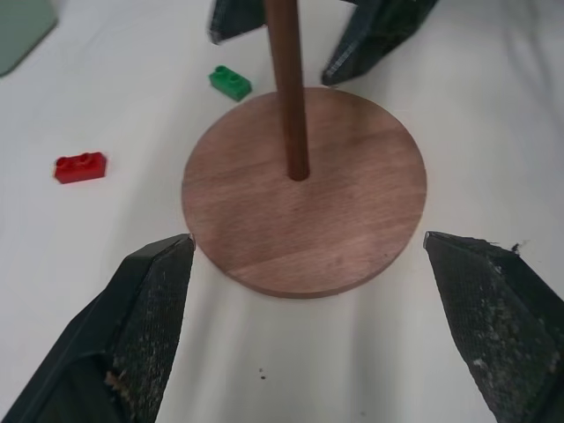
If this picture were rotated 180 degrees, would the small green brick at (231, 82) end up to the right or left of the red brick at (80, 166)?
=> Left
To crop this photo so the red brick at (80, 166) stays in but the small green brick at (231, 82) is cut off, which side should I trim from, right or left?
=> Right
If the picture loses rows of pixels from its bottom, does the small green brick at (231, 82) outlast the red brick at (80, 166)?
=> Yes
